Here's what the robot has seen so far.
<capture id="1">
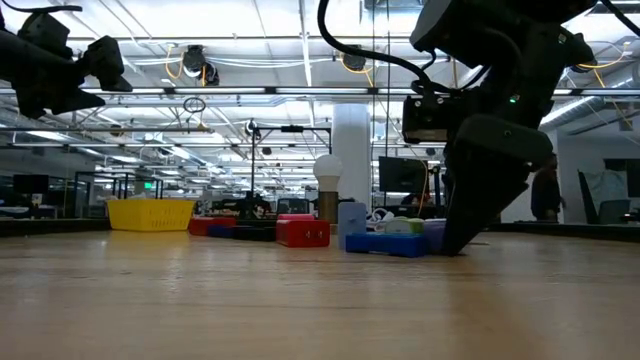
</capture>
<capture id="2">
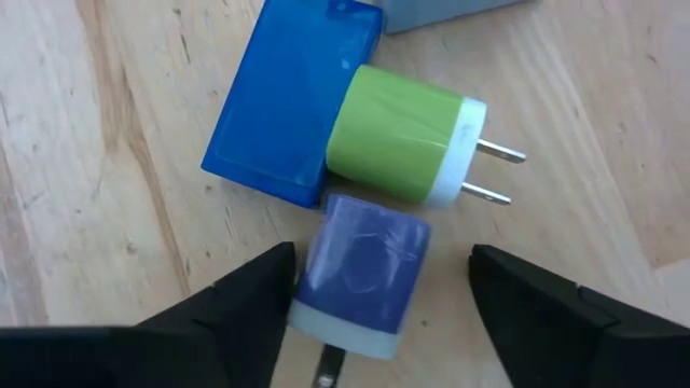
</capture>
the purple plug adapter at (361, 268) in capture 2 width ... 27 mm
